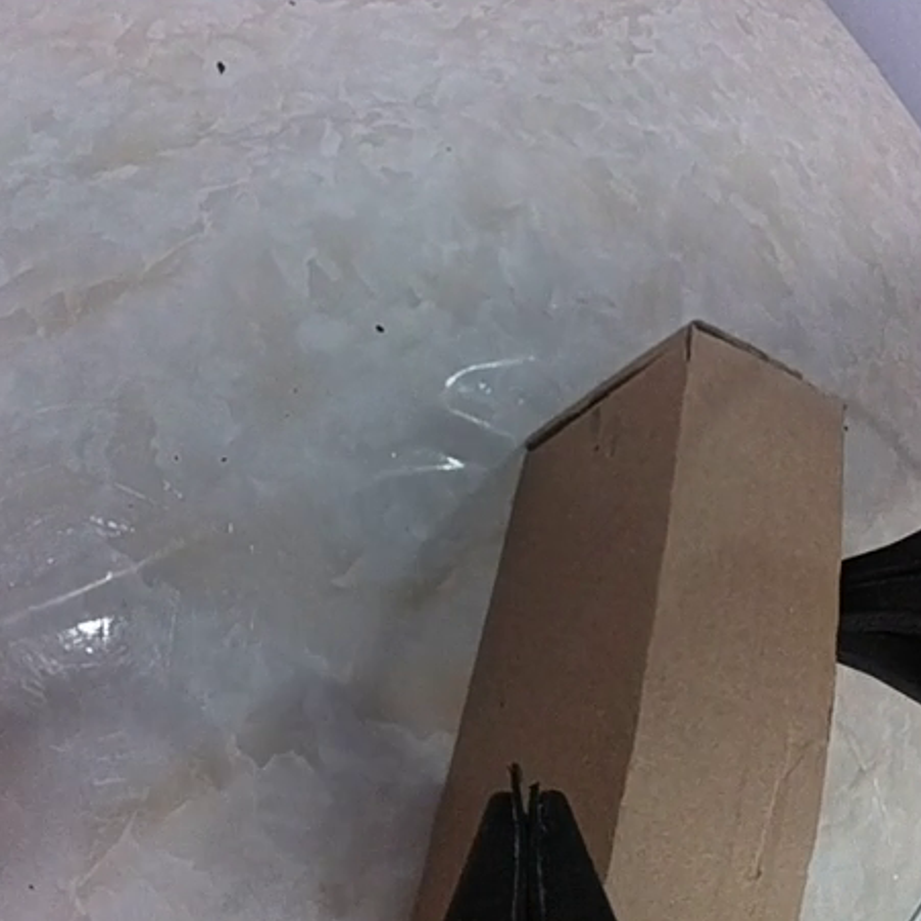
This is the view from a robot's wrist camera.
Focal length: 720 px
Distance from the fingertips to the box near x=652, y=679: 5.0 cm.
